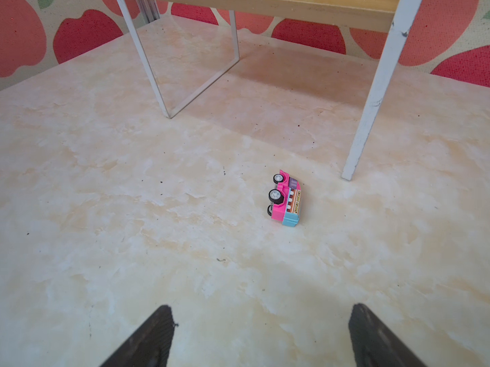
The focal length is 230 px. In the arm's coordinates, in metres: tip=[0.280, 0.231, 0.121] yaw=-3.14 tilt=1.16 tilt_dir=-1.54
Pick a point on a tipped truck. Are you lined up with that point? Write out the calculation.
Tipped truck: at (284, 199)
Where the gripper would land, going straight down: (267, 353)
Offset right in the image ≈ 0.019 m
Offset up in the image ≈ 0.120 m
Image right, in the arm's axes = (cos(yaw), sin(yaw)) = (cos(-3.14), sin(-3.14)) = (-1.000, -0.002)
Image up, in the arm's axes = (-sin(yaw), cos(yaw)) = (0.002, -1.000)
Move = offset right · image right + offset up · image up = 0.019 · (-1.000, -0.002) + 0.120 · (0.002, -1.000) = (-0.019, -0.120) m
Target = tip + move = (0.280, 0.231) + (-0.019, -0.120) = (0.261, 0.111) m
Distance to move = √((-0.019)² + (-0.120)²) = 0.121 m
Lined up (within 0.02 m)? 0.121 ≥ 0.02, so no
